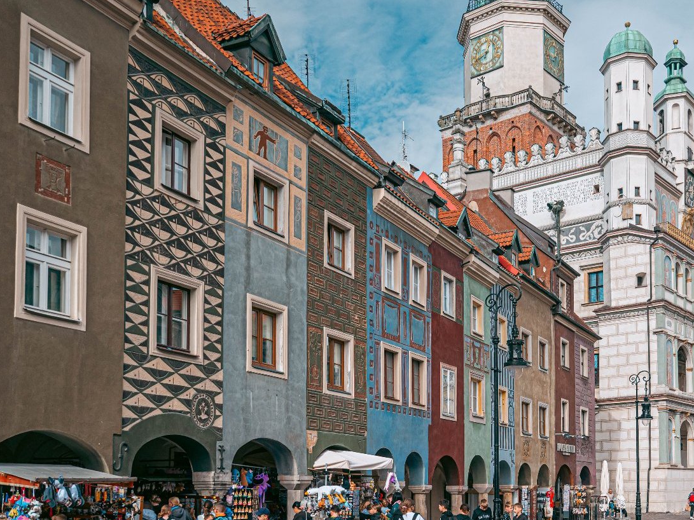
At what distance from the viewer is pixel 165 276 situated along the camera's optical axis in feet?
60.0

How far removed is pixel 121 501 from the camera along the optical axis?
16108 millimetres

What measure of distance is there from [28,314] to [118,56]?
191 inches

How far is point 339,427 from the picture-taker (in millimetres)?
24444

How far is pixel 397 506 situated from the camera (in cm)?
2053

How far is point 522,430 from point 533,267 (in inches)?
291

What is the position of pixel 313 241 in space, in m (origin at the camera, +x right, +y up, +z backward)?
(-0.74, 0.42, -23.93)

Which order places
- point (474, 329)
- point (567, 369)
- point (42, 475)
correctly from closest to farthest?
point (42, 475) → point (474, 329) → point (567, 369)

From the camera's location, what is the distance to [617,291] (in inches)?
2384

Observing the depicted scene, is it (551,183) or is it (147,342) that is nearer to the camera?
(147,342)

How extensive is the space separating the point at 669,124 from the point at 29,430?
6569 cm

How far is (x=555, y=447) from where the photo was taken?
140 ft

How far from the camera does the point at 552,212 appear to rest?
6094 centimetres

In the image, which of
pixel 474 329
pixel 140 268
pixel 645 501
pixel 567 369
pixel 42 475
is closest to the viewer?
pixel 42 475

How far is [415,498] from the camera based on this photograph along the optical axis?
29.7 m

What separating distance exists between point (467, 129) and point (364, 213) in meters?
46.2

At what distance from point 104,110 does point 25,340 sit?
412cm

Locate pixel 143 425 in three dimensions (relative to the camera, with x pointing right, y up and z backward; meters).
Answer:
(-3.25, -2.66, -17.35)

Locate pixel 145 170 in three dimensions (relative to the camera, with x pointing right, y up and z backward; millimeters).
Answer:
(-3343, 1495, -17952)

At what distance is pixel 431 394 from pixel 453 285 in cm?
428

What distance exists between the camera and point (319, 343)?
23906mm

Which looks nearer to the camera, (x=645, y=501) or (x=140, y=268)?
(x=140, y=268)

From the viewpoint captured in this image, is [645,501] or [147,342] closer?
[147,342]
